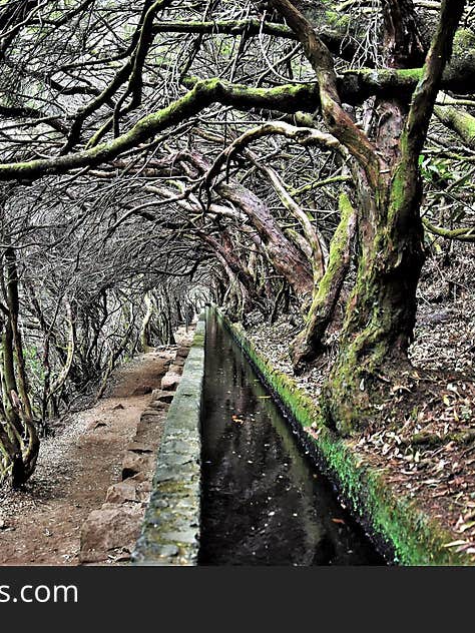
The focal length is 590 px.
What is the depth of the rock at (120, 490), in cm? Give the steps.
Endpoints: (105, 498), (139, 495)
Physical size ≈ 34.9 cm
Size in the image = √((139 − 105)² + (498 − 495)²) = 34 px
Depth = focal length × physical size ÷ size in the image = 590 × 34.9 ÷ 34 = 605.6 cm
